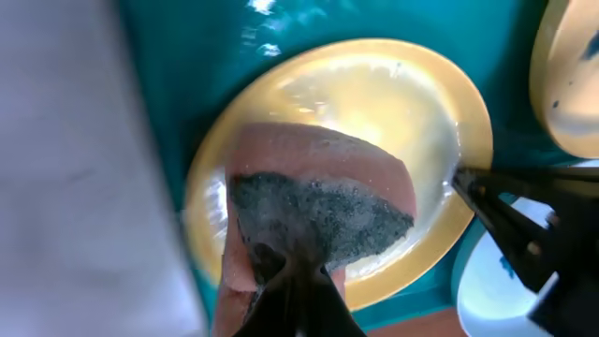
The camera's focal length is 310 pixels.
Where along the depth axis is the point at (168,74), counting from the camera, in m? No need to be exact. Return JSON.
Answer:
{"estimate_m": 0.14}
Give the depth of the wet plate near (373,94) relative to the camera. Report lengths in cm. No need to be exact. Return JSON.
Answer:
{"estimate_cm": 16}
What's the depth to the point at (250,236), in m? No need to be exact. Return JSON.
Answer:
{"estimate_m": 0.10}
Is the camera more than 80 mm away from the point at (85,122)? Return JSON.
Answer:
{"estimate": true}
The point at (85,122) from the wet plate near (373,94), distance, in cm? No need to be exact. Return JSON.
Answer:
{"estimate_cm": 14}
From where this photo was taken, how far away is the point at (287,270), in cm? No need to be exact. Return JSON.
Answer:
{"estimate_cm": 8}
